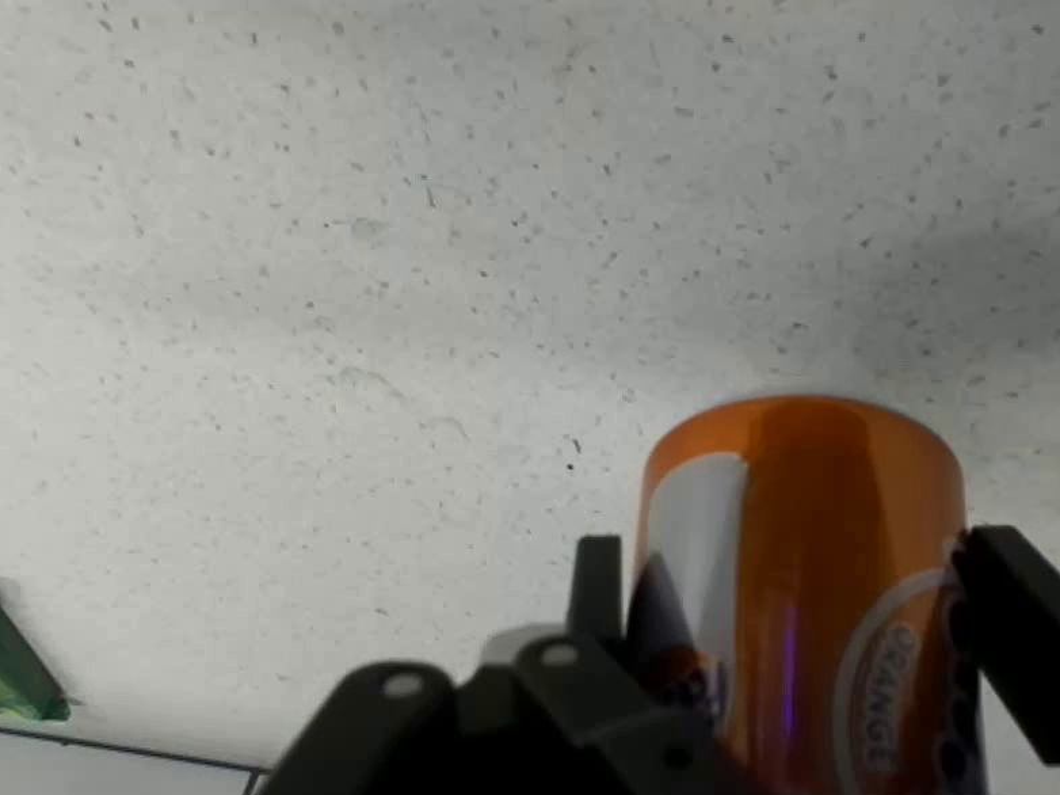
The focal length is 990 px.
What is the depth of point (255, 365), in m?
0.321
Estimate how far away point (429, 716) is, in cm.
11.0
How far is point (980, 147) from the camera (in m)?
0.224
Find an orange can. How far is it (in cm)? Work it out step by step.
Pixel: (823, 585)
Opposite edges: (683, 609), (952, 592)
Size in pixels = sqrt((952 - 683)^2 + (609 - 592)^2) = 270 px
True size: about 4.0 cm
Depth = focal length * true size / size in pixels = 990 * 4.0 / 270 = 14.7 cm
